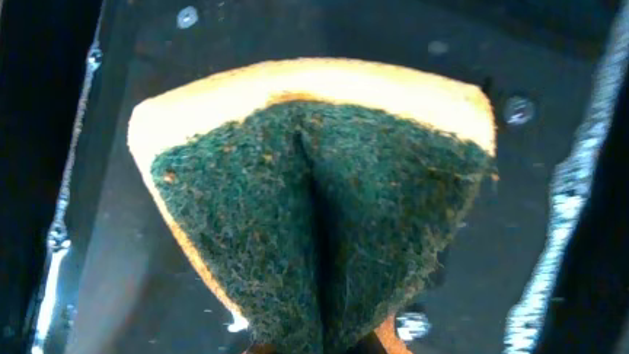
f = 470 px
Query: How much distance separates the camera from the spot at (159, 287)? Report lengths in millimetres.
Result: About 173 mm
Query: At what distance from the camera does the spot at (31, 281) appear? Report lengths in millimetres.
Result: About 171 mm
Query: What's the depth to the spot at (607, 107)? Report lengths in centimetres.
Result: About 14.7 cm
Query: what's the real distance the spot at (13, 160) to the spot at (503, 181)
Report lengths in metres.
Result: About 0.156 m
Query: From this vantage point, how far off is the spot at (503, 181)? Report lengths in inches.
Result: About 6.1 in
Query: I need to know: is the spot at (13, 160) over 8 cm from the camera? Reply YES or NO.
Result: YES
